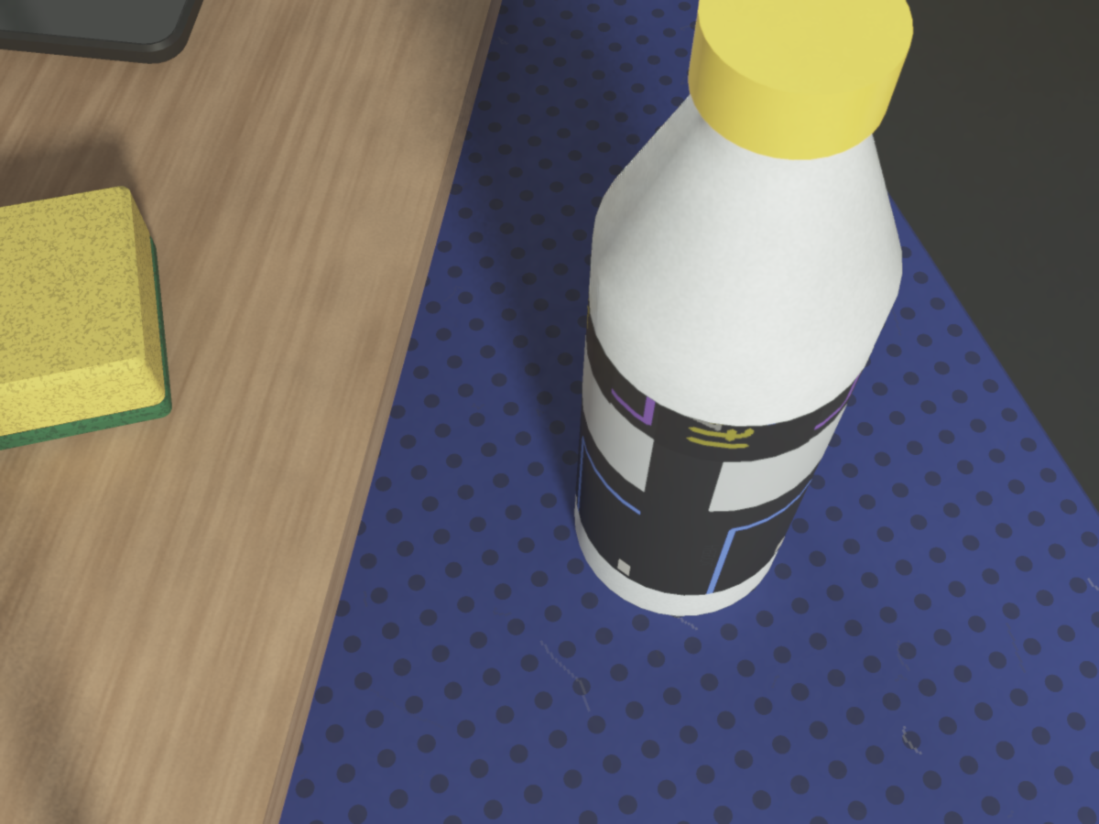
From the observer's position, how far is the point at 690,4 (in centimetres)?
41.1

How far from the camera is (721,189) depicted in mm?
178

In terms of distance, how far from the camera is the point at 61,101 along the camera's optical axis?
14.42 inches

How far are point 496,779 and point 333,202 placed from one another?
0.567 feet

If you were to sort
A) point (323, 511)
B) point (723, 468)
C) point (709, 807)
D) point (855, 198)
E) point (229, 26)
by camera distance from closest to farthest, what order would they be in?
point (855, 198) < point (723, 468) < point (709, 807) < point (323, 511) < point (229, 26)

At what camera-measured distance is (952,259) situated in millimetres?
1475

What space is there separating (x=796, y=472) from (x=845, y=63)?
100mm

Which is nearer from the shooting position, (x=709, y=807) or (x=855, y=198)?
(x=855, y=198)

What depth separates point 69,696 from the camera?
27.5cm

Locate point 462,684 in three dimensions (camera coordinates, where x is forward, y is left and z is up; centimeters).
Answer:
(29.2, 2.2, -6.8)

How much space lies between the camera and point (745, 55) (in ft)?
0.525

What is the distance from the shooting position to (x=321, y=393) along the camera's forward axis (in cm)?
31.5

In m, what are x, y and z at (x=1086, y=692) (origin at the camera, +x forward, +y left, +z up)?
(0.292, -0.135, -0.070)

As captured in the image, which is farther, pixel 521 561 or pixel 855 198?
pixel 521 561

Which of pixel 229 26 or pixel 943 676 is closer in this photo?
pixel 943 676

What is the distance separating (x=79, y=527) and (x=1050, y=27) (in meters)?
1.720

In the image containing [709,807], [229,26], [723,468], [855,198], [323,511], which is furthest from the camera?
[229,26]

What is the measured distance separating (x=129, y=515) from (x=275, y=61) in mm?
161

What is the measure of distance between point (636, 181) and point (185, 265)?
0.602 ft

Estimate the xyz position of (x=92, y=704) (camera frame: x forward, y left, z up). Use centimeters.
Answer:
(27.4, 10.8, -6.9)

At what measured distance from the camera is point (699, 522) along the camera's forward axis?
0.249 meters

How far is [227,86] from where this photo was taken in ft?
1.213
